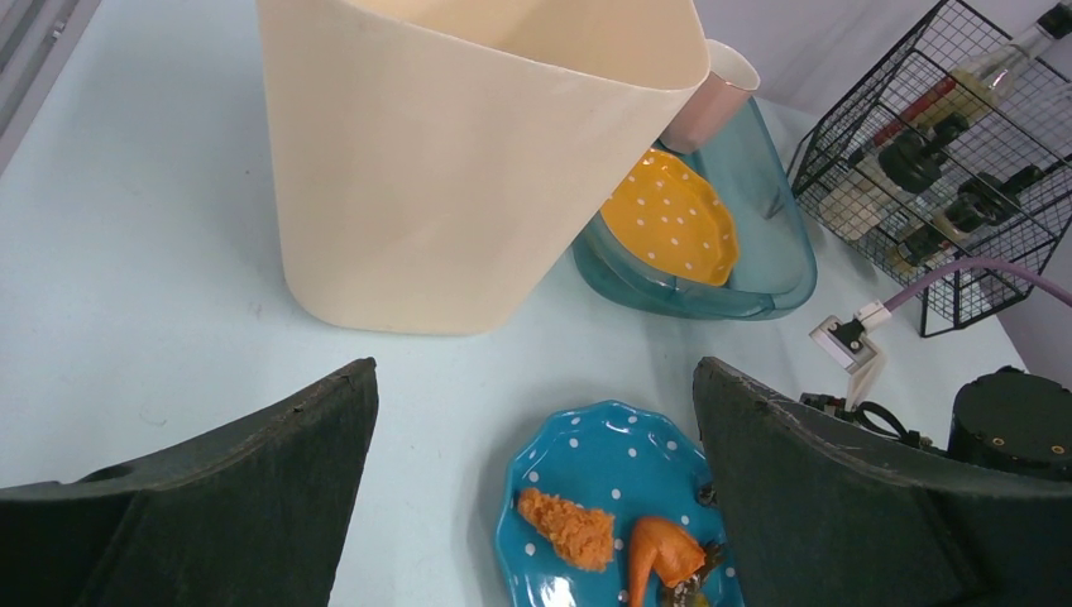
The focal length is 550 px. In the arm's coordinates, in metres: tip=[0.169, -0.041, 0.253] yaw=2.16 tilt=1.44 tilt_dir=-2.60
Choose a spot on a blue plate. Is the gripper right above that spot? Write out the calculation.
Blue plate: at (608, 460)
Where the gripper would land: (401, 530)
Gap right in the image: about 0.150 m
Gap up in the image: about 0.059 m
Image right, in the arm's axes = (cos(yaw), sin(yaw)) = (cos(2.16), sin(2.16)) = (-0.556, 0.831)
Image up, in the arm's axes = (-sin(yaw), cos(yaw)) = (-0.831, -0.556)
Move = gap right * image right + gap up * image up = 0.150 * (-0.556, 0.831) + 0.059 * (-0.831, -0.556) = (-0.132, 0.092) m
New position = tip + move = (0.169, -0.041) + (-0.132, 0.092) = (0.037, 0.051) m
Distance to move = sqrt((-0.132)^2 + 0.092^2) = 0.161 m
Lined up (within 0.02 m)? 0.161 >= 0.02, so no
